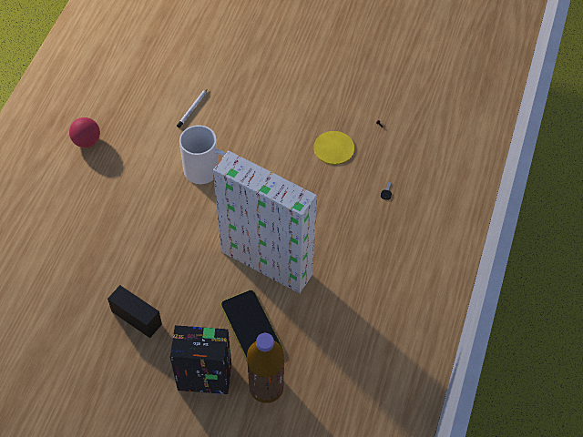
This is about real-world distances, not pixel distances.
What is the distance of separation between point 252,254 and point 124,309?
0.274 metres

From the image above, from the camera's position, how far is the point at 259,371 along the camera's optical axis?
1752 millimetres

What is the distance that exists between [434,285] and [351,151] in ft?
1.209

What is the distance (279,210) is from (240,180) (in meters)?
0.088

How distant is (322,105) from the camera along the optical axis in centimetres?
225.7

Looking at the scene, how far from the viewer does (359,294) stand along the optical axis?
1.996m

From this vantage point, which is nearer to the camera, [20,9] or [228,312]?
[228,312]

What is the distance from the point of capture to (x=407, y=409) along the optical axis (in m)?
1.866

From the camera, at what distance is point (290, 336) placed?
6.382ft

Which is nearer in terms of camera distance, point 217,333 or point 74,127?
point 217,333

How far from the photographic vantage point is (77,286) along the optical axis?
2.001 m

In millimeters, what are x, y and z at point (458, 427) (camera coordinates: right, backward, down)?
(227, -1341, 283)

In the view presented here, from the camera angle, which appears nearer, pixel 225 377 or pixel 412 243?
pixel 225 377

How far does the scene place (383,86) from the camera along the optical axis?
7.508 ft

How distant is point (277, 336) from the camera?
1937 millimetres

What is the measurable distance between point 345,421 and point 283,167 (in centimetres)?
59.3

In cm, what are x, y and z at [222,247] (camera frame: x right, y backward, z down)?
(-14.1, -202.5, 5.9)
